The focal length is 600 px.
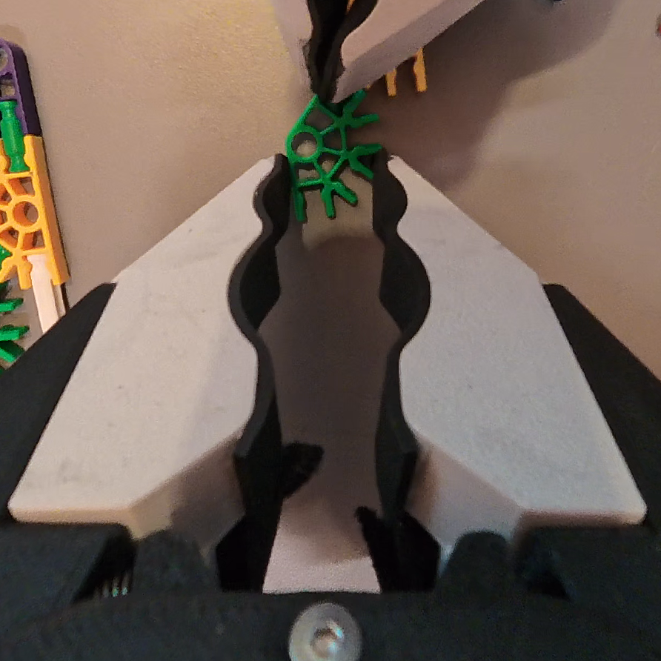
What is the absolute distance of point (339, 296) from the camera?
0.525ft

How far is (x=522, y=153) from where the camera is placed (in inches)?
5.83

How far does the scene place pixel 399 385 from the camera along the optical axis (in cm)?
7.9

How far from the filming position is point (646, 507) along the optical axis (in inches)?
2.65

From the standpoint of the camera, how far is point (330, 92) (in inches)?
4.95

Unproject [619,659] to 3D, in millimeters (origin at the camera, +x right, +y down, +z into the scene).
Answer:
(23, 25, 54)

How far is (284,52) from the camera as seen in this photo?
13.9 cm

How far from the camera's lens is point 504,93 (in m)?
0.143

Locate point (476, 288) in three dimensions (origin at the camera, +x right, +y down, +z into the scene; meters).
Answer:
(0.023, -0.008, 0.093)

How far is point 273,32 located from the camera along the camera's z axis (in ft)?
0.450

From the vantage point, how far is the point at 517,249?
157 millimetres
